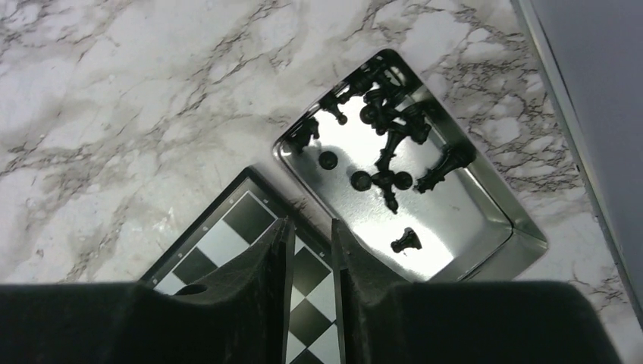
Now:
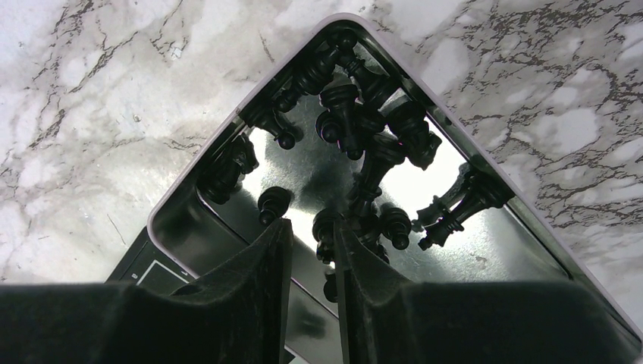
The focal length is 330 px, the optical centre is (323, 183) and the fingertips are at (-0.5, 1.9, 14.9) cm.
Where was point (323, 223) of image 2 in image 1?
[357, 174]
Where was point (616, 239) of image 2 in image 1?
[537, 201]
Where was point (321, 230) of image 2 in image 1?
[355, 178]
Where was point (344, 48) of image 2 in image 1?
[382, 69]
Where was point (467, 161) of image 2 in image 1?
[446, 142]
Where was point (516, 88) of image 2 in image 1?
[472, 103]
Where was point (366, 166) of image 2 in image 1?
[388, 136]
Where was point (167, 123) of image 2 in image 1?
[268, 107]
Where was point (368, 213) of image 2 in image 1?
[385, 168]
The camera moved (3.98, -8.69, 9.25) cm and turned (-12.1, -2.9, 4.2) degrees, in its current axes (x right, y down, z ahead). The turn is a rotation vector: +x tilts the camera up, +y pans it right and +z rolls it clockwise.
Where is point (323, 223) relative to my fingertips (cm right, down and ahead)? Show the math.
Same point in image 1: (357, 174)
Lens distortion: small
Without the rotation = (357, 174) rotated by (12.1, 2.9, -4.2) degrees = (372, 99)
Disparity in y = 99 - 223 = -124 px
Pixels from centre = 99 - 183 = -84 px
Depth = (focal length · move down - pixels from centre · move ahead) / disparity = (330 · (-8.69) - (-84) · 9.25) / (-124) = (-2867.7 - (-777)) / (-124) = -2090.7 / (-124) = 16.9 cm
Right of the camera = (x - centre x) · depth / focal length = (323 - 323) · 16.9 / 330 = 0.0 cm
Down from the camera = (y - centre y) · depth / focal length = (223 - 183) · 16.9 / 330 = 2.0 cm
From the fingertips = (right, down, depth) - fingertips = (0.0, 2.0, 16.9) - (-0.5, 1.9, 14.9) = (0.5, 0.1, 2.0) cm
Between the fingers? maybe
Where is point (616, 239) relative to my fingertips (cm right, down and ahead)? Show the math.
Same point in image 1: (537, 201)
Lens distortion: small
Without the rotation = (537, 201) rotated by (12.1, 2.9, -4.2) degrees = (564, 113)
Disparity in y = 113 - 239 = -126 px
Pixels from centre = 113 - 183 = -70 px
Depth = (focal length · move down - pixels from centre · move ahead) / disparity = (330 · (-8.69) - (-70) · 9.25) / (-126) = (-2867.7 - (-647.5)) / (-126) = -2220.2 / (-126) = 17.6 cm
Right of the camera ≈ 15.9 cm
Down from the camera ≈ 3.0 cm
From the fingertips = (right, down, depth) - fingertips = (15.9, 3.0, 17.6) - (-0.5, 1.9, 14.9) = (16.4, 1.1, 2.7) cm
Between the fingers? no
